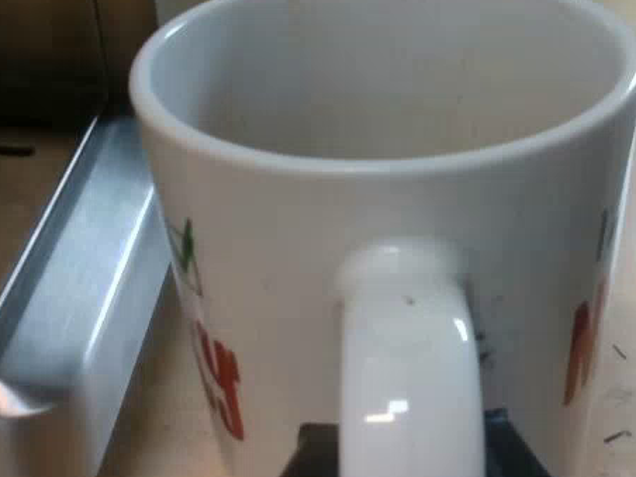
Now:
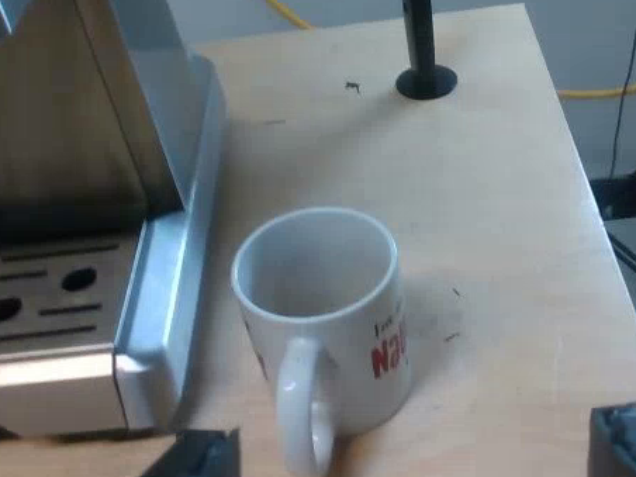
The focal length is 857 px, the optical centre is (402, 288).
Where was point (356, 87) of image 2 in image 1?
hidden
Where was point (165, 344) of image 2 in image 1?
[86, 357]
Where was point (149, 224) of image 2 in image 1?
[102, 126]
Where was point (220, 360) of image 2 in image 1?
[186, 402]
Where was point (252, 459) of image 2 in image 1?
out of view
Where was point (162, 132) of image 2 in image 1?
out of view
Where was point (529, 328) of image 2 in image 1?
out of view
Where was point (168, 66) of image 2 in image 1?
out of view
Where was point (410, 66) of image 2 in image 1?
out of view
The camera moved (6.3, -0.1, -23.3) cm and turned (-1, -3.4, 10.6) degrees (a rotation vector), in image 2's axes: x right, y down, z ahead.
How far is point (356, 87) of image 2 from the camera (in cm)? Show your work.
In image 1: hidden, so can't triangulate
Estimated depth ≈ 70.8 cm
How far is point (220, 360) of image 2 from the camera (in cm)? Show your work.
In image 1: (186, 402)
Lens distortion: small
Corrected for the turn = (186, 402) rotated by (1, 3.4, -10.6) degrees = (262, 418)
Disparity in y = 418 − 360 = 58 px
Pixels from centre = 418 − 288 = 130 px
Depth = (focal length × move down − pixels from centre × move ahead) ÷ disparity = (857 × (-0.1) − 130 × (-23.3)) ÷ 58 = (-85.7 − (-3029)) ÷ 58 = 2943.3 ÷ 58 = 50.7 cm
